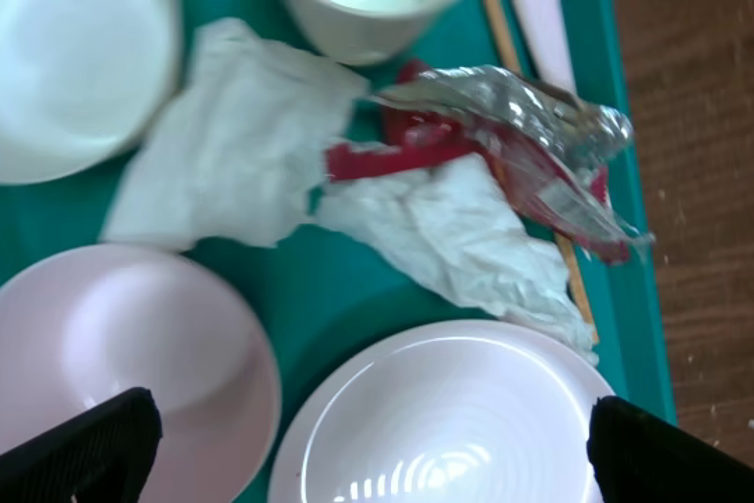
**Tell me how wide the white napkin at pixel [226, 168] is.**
In reality, the white napkin at pixel [226, 168] is 0.064m wide.

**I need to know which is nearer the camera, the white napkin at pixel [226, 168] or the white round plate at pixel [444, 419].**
In the depth comparison of the white napkin at pixel [226, 168] and the white round plate at pixel [444, 419], the closer one is the white napkin.

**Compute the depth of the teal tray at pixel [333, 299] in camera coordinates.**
Relative to the camera, the teal tray at pixel [333, 299] sits at a depth of 0.224m.

